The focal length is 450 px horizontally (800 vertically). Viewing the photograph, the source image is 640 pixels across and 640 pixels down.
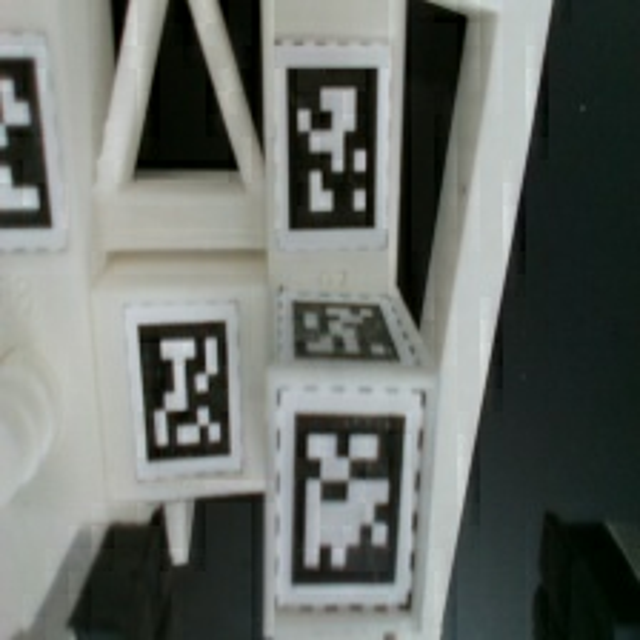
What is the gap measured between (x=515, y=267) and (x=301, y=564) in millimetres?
166

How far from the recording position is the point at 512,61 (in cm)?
16.6

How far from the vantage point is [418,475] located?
81 mm

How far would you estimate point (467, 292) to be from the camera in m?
0.18

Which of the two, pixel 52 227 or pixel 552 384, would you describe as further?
pixel 552 384

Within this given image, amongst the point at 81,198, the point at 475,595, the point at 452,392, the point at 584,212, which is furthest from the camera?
the point at 475,595

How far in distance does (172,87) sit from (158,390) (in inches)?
4.11

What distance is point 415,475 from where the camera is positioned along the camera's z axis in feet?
0.27

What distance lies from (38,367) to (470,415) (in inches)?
6.10

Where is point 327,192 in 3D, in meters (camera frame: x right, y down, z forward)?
(0.001, -0.015, 0.100)

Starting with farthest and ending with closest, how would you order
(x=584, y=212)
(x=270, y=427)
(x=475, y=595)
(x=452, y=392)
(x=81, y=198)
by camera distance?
(x=475, y=595), (x=584, y=212), (x=452, y=392), (x=81, y=198), (x=270, y=427)

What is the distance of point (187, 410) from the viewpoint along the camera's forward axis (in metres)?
0.11

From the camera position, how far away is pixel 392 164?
0.329ft

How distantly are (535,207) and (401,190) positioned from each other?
0.06m

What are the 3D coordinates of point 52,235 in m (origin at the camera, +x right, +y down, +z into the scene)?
(-0.058, -0.009, 0.096)

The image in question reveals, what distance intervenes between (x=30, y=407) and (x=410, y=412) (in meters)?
0.08

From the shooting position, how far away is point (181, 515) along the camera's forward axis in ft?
0.63

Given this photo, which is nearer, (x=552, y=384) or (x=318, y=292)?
(x=318, y=292)

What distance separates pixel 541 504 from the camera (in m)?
0.24

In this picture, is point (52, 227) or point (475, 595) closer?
point (52, 227)

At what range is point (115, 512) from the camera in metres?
0.11

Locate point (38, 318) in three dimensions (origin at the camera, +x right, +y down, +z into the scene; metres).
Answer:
(-0.062, 0.000, 0.099)
